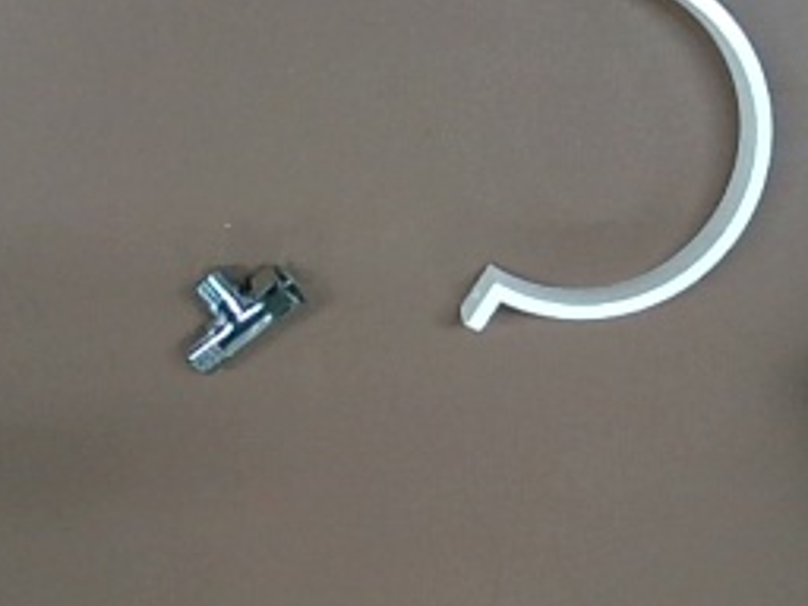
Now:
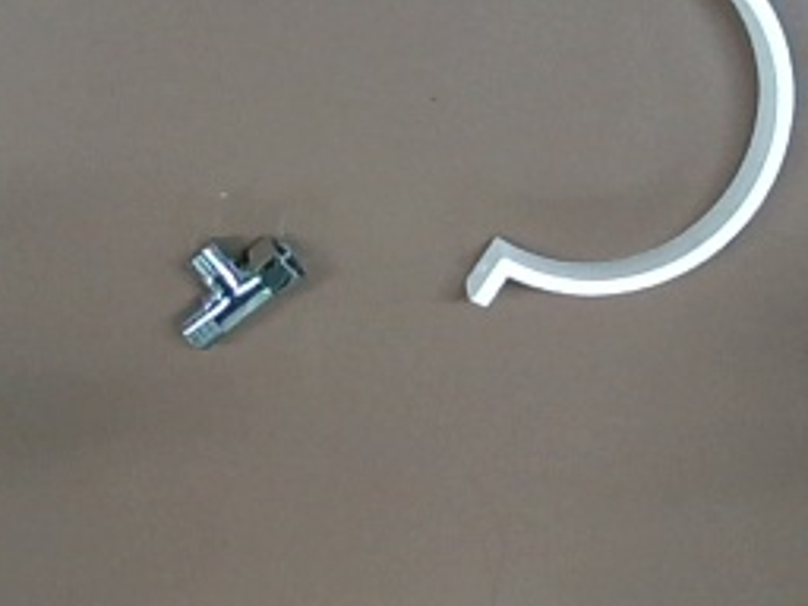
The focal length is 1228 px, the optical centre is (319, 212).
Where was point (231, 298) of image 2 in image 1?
[235, 324]
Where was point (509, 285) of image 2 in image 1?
[502, 310]
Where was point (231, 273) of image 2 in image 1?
[235, 299]
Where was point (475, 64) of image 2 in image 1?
[467, 98]
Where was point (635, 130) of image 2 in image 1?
[622, 161]
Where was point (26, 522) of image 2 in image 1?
[37, 543]
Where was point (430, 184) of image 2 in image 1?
[426, 213]
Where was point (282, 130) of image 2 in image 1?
[283, 162]
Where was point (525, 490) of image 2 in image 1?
[520, 510]
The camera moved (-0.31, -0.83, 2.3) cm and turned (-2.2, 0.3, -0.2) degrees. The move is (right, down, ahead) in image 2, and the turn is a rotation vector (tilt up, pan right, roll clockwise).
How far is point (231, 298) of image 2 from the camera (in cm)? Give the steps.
Match in image 1: (235, 324)
Lens distortion: small
Corrected for the turn = (235, 324) rotated by (2.2, -0.3, 0.2) degrees = (228, 276)
Parallax in y = 276 - 298 = -22 px
Pixels from centre = 276 - 212 = 64 px
Depth = (focal length * move down - pixels from centre * move ahead) / parallax = (1228 * (-0.83) - 64 * 2.3) / (-22) = (-1019.24 - 147.2) / (-22) = -1166.44 / (-22) = 53.0 cm
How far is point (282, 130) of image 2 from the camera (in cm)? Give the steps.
Match in image 1: (283, 162)
Lens distortion: small
Corrected for the turn = (283, 162) rotated by (2.2, -0.3, 0.2) degrees = (277, 115)
Parallax in y = 115 - 130 = -15 px
Pixels from centre = 115 - 212 = -97 px
Depth = (focal length * move down - pixels from centre * move ahead) / parallax = (1228 * (-0.83) - (-97) * 2.3) / (-15) = (-1019.24 - (-223.1)) / (-15) = -796.14 / (-15) = 53.1 cm
